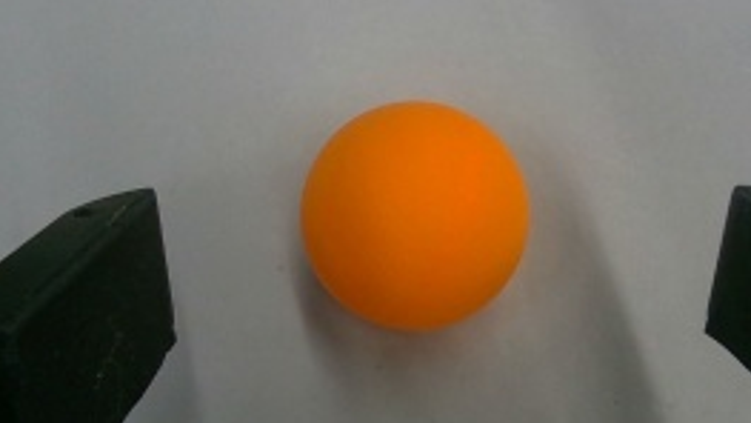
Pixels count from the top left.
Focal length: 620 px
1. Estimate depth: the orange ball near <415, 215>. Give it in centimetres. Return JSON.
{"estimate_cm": 9.8}
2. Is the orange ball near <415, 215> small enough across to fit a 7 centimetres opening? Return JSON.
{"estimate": true}
